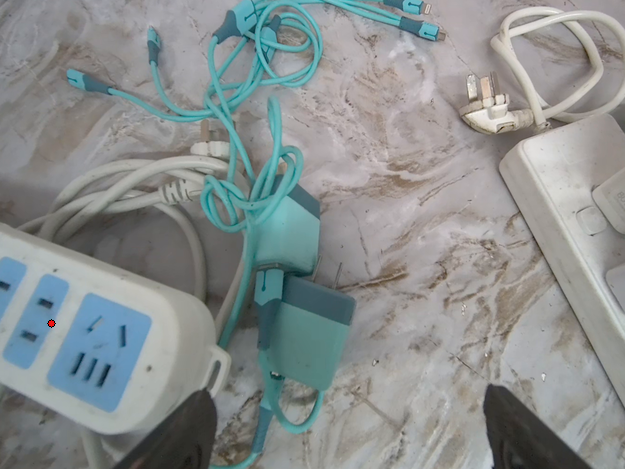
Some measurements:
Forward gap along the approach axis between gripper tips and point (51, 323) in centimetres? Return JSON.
{"estimate_cm": 3.5}
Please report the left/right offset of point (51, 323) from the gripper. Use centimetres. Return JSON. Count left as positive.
{"left_cm": 12.1}
